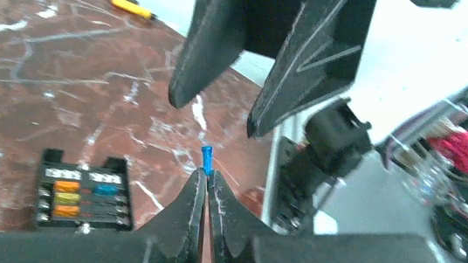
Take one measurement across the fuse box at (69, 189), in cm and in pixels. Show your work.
Actual size: about 8.5 cm
Endpoints: (36, 187), (130, 194)
Apparent size = sqrt((130 - 36)^2 + (194 - 187)^2) = 94 px
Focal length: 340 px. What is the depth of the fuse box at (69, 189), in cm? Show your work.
Depth = focal length * actual size / apparent size = 340 * 8.5 / 94 = 30.7 cm
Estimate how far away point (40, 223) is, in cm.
28.4
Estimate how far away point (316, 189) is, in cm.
49.8
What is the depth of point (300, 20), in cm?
15.1
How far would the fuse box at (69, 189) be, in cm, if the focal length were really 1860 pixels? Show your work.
Depth = focal length * actual size / apparent size = 1860 * 8.5 / 94 = 168.2 cm
